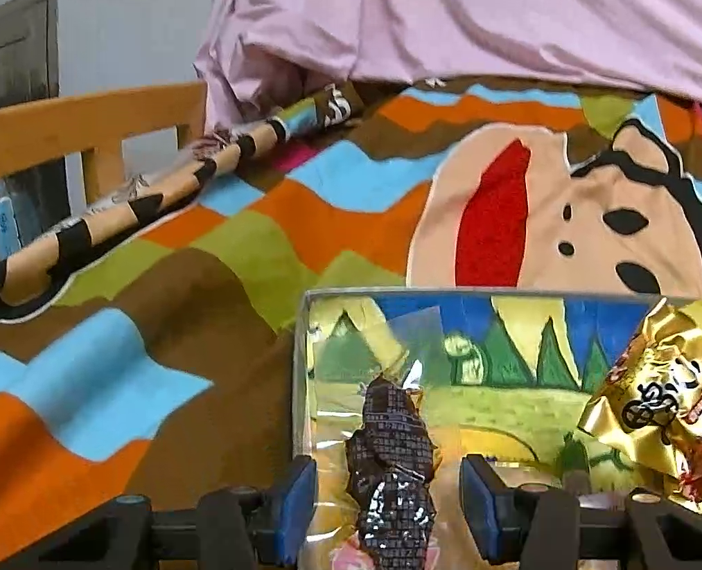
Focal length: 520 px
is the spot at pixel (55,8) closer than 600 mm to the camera no
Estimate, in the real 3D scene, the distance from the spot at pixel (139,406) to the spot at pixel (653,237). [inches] ~16.9 in
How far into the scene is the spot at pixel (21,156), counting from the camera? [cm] ~36.5 cm
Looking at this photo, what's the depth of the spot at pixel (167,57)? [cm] ~102.7 cm
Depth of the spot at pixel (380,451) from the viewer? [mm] ~150 mm
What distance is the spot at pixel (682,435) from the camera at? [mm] ~154 mm
